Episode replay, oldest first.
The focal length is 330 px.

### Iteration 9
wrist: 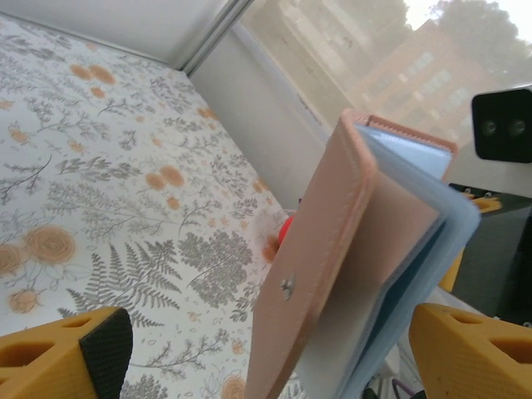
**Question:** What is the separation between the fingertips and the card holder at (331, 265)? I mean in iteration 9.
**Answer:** 2.6 cm


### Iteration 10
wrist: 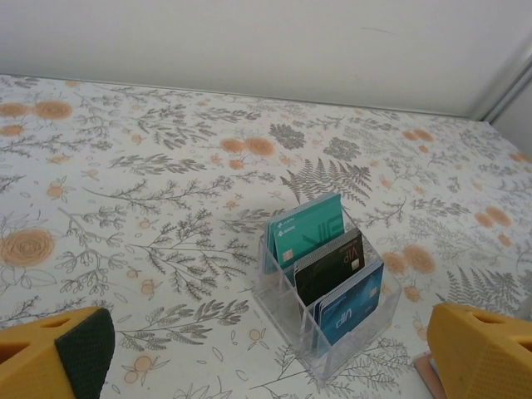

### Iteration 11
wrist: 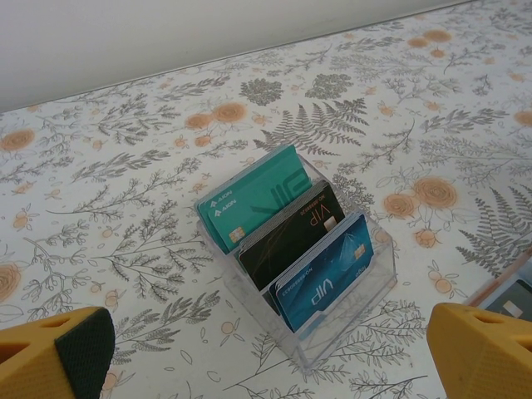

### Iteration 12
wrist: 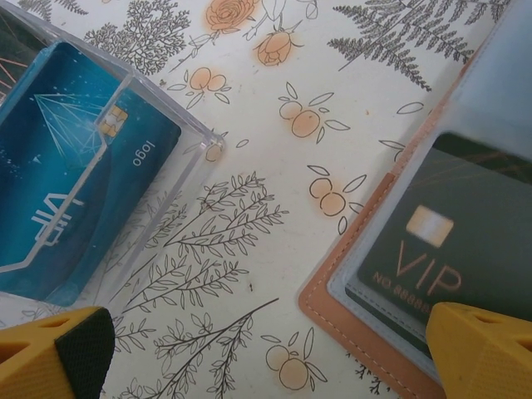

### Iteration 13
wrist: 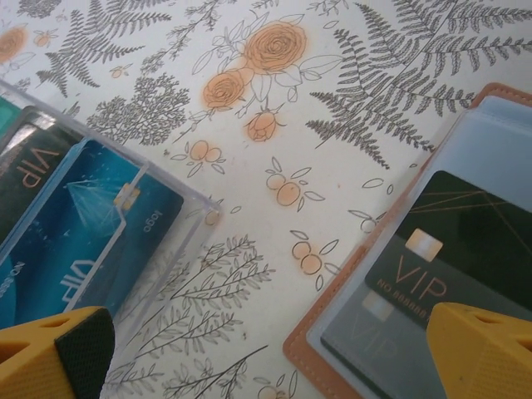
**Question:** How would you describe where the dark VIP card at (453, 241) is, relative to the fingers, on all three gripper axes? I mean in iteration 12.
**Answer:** right: 5.9 cm, then up: 1.5 cm, then forward: 2.0 cm

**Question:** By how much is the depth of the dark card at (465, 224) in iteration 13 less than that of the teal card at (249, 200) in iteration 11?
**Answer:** 11.1 cm

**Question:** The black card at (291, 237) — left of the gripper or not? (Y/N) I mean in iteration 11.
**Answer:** N

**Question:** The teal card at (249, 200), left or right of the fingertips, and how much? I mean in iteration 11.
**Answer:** left: 1.3 cm

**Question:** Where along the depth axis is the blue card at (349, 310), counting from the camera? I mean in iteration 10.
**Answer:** 28.1 cm

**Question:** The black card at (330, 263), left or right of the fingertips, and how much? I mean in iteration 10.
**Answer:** right: 5.5 cm

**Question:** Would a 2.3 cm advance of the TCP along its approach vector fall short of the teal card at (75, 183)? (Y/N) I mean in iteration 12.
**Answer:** Y

